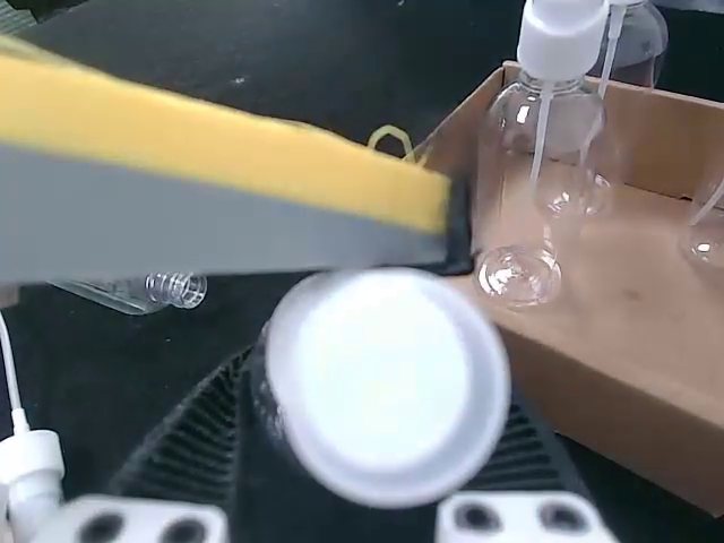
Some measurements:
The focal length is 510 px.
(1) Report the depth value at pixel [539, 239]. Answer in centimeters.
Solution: 20.3 centimeters
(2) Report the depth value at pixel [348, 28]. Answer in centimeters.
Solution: 39.7 centimeters
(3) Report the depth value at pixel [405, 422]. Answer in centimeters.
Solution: 7.6 centimeters
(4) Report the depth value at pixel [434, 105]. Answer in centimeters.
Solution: 32.0 centimeters
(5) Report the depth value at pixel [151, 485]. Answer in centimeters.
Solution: 8.2 centimeters
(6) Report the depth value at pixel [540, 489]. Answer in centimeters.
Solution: 8.3 centimeters
